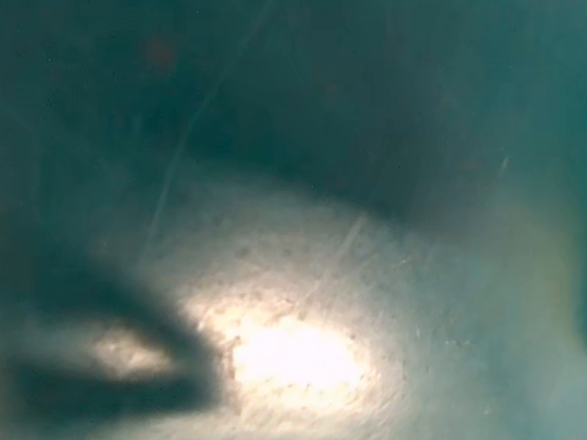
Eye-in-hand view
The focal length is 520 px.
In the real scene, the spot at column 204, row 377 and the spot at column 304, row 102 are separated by 5.6 centimetres, point to point.
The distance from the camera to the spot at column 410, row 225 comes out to 11.2 centimetres.
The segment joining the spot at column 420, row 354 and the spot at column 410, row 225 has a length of 3.5 centimetres.
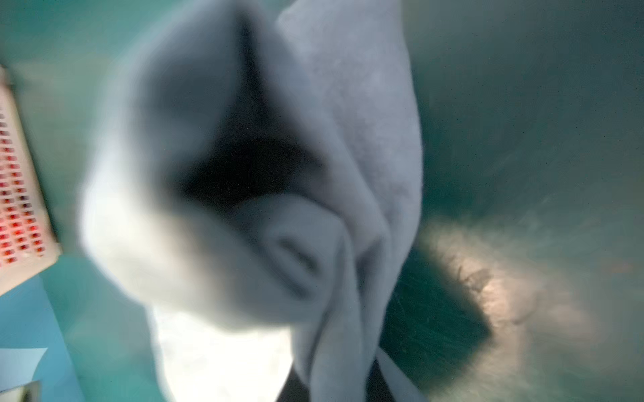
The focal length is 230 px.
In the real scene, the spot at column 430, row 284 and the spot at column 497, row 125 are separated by 7.8 centimetres, point to point.
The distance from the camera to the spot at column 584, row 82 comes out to 8.1 centimetres.
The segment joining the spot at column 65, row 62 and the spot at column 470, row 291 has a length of 39.2 centimetres.
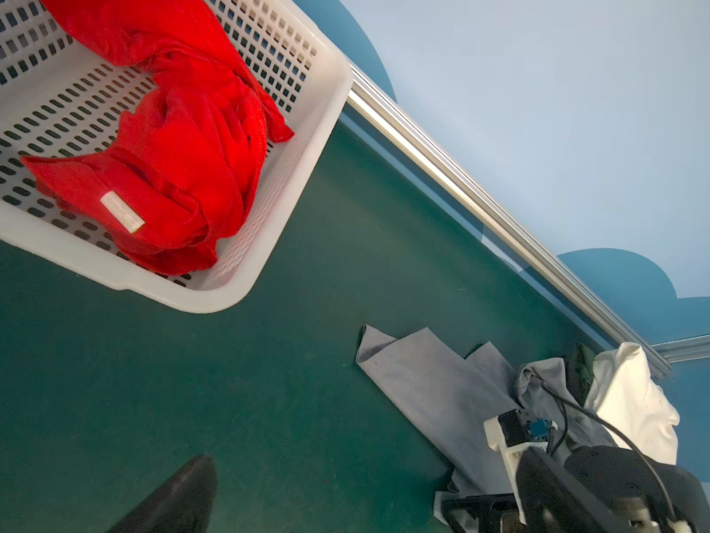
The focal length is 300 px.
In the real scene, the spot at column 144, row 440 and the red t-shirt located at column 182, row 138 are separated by 21.4 centimetres, point to point.
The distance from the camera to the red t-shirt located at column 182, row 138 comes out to 22.2 centimetres.
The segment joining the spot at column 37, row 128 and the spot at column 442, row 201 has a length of 50.1 centimetres.
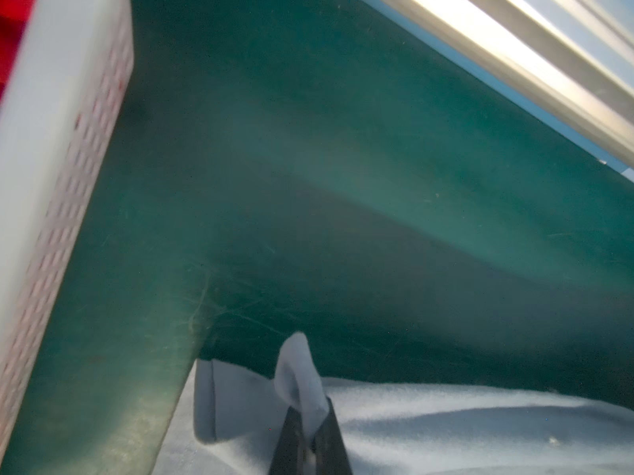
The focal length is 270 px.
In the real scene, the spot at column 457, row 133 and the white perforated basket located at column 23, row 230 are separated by 24.9 centimetres, point to point.
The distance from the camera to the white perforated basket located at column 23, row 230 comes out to 6.5 centimetres.
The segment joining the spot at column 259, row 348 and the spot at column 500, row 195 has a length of 22.3 centimetres.
